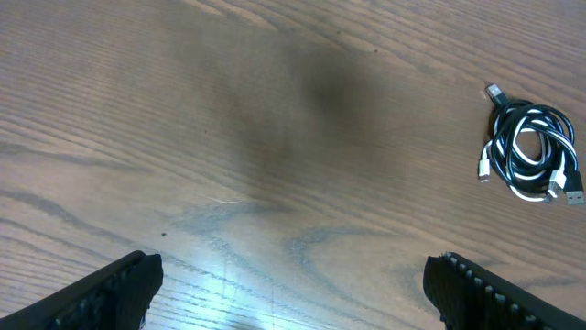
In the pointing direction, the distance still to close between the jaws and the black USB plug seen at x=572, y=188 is 18.0 cm.
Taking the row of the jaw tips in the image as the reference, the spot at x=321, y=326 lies below it.
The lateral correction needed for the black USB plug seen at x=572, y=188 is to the right.
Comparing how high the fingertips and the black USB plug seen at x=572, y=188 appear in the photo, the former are lower.
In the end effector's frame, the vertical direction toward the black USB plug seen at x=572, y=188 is down.
